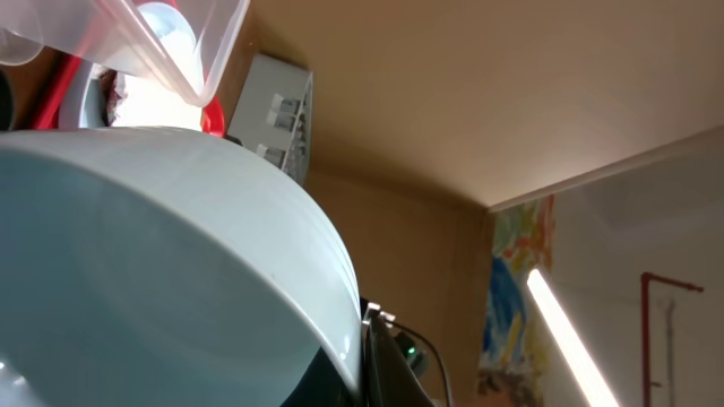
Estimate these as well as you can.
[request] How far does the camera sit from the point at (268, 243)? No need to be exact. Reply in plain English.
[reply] The depth of the point at (268, 243) is 72 mm.
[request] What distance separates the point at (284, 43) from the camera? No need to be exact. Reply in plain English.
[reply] From the viewpoint of this photo, the point at (284, 43) is 602 mm away.
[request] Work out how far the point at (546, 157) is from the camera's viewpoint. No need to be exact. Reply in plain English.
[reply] The distance between the camera and the point at (546, 157) comes out to 775 mm.
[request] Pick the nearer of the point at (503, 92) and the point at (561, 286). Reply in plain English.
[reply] Measured from the camera, the closer of the point at (503, 92) and the point at (561, 286) is the point at (503, 92).
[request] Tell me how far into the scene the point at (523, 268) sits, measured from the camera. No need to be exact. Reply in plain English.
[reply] In camera coordinates, the point at (523, 268) has a depth of 3117 mm.
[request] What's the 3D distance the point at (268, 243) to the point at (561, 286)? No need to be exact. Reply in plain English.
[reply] The distance separating the point at (268, 243) and the point at (561, 286) is roughly 3496 mm.
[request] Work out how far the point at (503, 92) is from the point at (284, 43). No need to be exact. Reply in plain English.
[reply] The real-world distance between the point at (503, 92) and the point at (284, 43) is approximately 370 mm.
